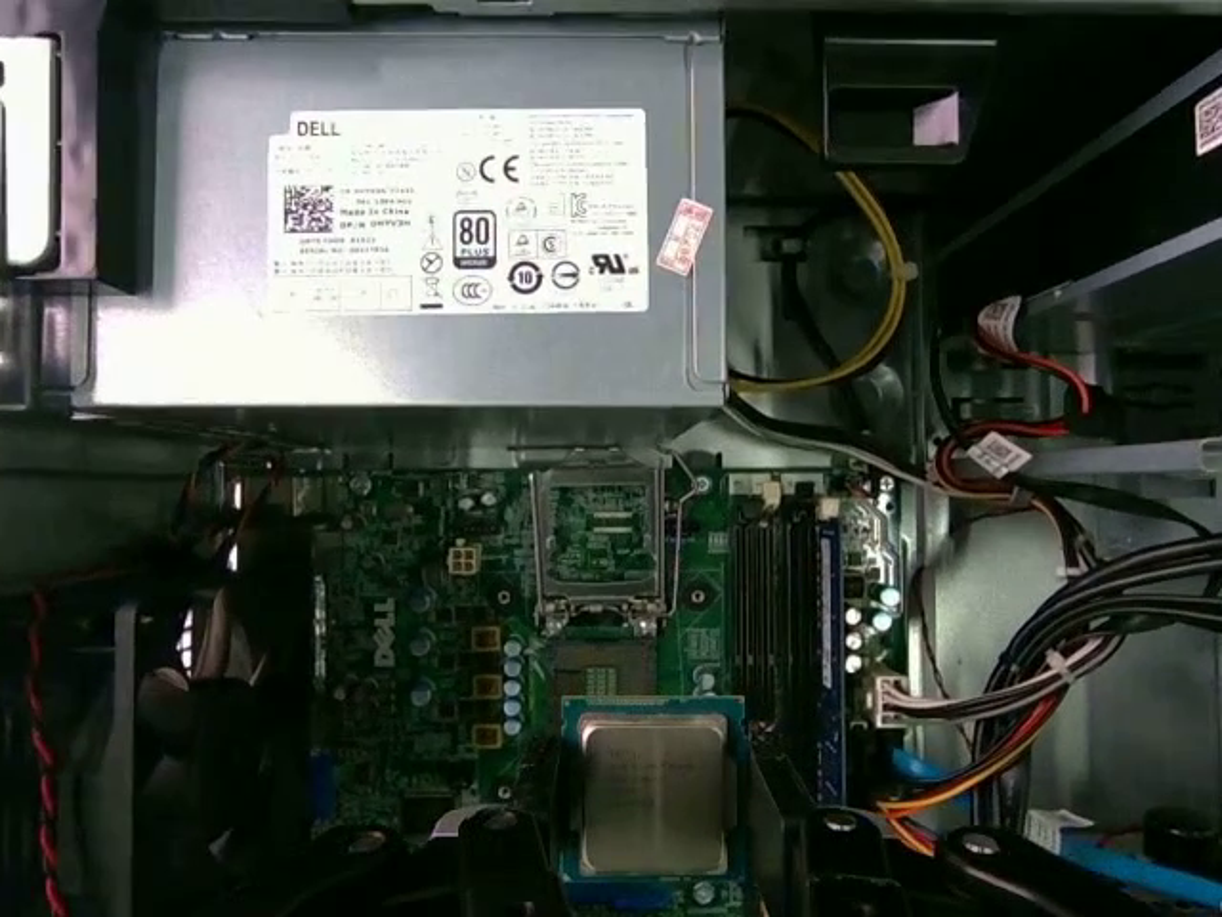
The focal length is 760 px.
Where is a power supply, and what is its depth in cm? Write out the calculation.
Location: (422, 213)
Edges: (156, 214), (723, 216)
Size in pixels = sqrt((723 - 156)^2 + (216 - 214)^2) = 567 px
Actual size: about 11.6 cm
Distance = focal length * actual size / size in pixels = 760 * 11.6 / 567 = 15.5 cm
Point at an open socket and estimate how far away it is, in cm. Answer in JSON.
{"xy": [596, 545], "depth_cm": 29.2}
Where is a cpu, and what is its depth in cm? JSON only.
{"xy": [653, 791], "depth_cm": 15.0}
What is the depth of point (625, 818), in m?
0.151
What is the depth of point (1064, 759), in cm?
30.9
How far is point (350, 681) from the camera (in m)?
0.290
